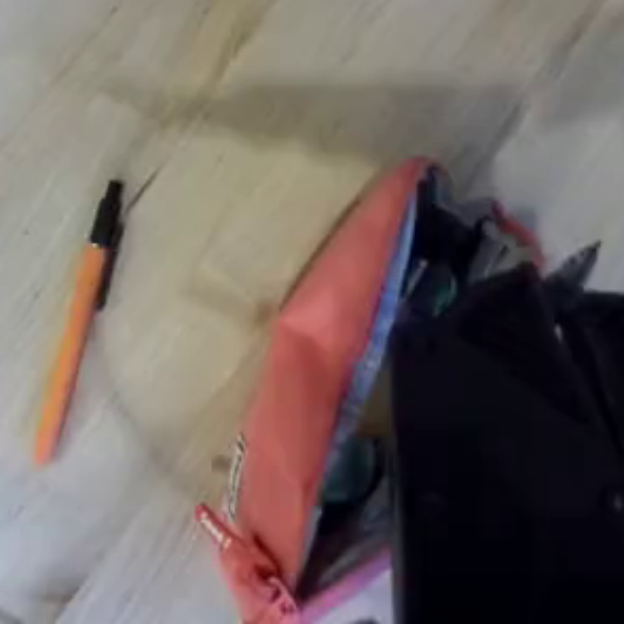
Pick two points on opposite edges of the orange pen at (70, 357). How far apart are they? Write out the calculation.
True span ≈ 14.4 cm
Edge pixels: (41, 462), (119, 181)
Apparent span = √((119 − 41)² + (462 − 181)²) = 292 px
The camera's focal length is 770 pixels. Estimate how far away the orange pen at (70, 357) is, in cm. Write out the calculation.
Depth = focal length × true span / apparent span = 770 × 14.4 / 292 = 38.0 cm
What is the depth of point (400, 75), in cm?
39.6
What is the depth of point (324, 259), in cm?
33.8
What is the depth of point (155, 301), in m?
0.388
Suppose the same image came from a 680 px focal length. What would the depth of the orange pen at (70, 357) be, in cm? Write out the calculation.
Depth = focal length × true span / apparent span = 680 × 14.4 / 292 = 33.5 cm
